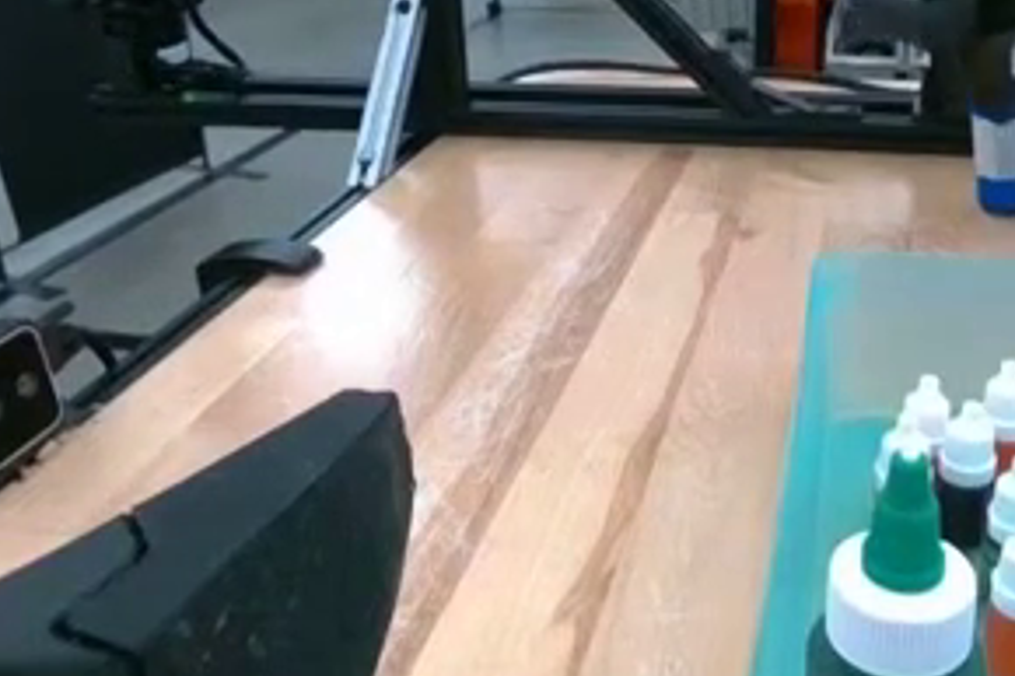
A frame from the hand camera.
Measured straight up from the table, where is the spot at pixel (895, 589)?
Its height is 93 mm.

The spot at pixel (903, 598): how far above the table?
It's 93 mm up.

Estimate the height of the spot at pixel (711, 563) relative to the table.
It's 0 mm up.

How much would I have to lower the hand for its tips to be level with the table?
The drop is 182 mm.

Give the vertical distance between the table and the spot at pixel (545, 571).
Its height is 0 mm.

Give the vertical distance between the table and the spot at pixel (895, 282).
It's 63 mm up.

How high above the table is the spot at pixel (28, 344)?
Its height is 44 mm.

